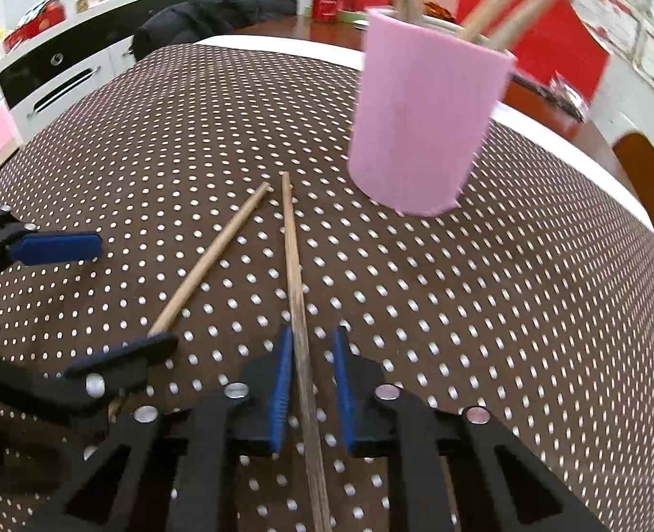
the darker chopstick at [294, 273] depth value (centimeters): 14
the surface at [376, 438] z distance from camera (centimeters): 7
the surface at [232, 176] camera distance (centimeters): 18
